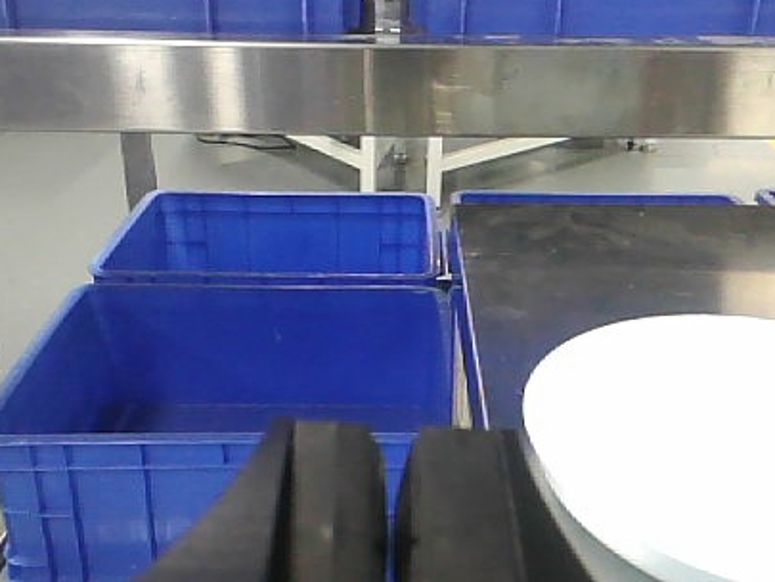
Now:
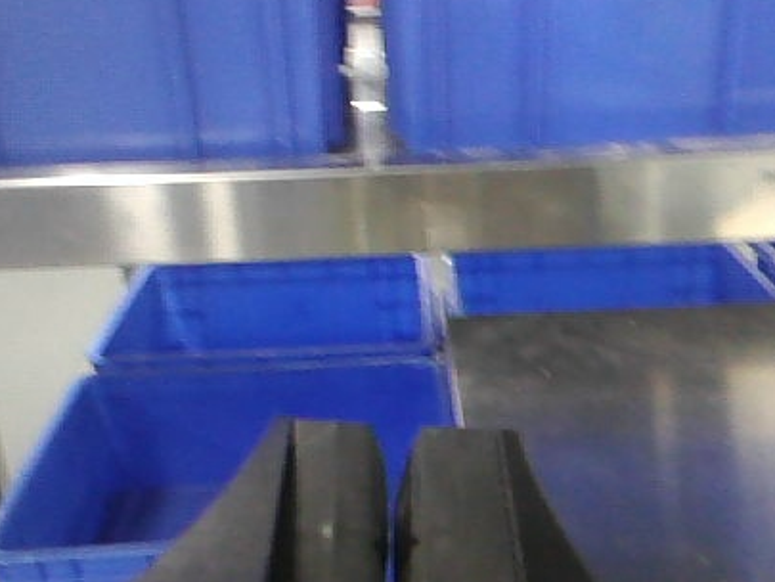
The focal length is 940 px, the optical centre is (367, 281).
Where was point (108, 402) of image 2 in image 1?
[106, 311]
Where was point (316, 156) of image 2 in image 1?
[333, 34]
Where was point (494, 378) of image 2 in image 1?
[502, 254]
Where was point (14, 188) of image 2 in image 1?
[26, 43]
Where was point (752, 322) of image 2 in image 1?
[765, 218]
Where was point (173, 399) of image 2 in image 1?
[173, 313]
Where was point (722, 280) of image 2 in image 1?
hidden
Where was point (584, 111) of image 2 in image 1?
[607, 6]
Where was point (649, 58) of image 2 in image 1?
out of view
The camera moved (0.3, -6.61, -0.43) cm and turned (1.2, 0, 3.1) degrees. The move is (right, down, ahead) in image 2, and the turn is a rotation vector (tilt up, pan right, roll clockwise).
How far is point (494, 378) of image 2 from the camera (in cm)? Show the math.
In image 1: (502, 254)
Lens distortion: small
Corrected for the turn = (502, 254) rotated by (-1.2, 0, -3.1) degrees = (501, 266)
Shift in y = 266 - 378 = -112 px
Pixels from centre = 266 - 281 = -15 px
Depth = (focal length · move down - pixels from centre · move ahead) / shift = (940 · (-6.61) - (-15) · (-0.43)) / (-112) = (-6213.4 - 6.45) / (-112) = -6219.85 / (-112) = 55.5 cm
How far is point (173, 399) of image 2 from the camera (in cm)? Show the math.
In image 1: (173, 313)
Lens distortion: small
Corrected for the turn = (173, 313) rotated by (-1.2, 0, -3.1) degrees = (175, 343)
Shift in y = 343 - 399 = -56 px
Pixels from centre = 343 - 281 = 62 px
Depth = (focal length · move down - pixels from centre · move ahead) / shift = (940 · (-6.61) - 62 · (-0.43)) / (-56) = (-6213.4 - (-26.66)) / (-56) = -6186.74 / (-56) = 110.5 cm
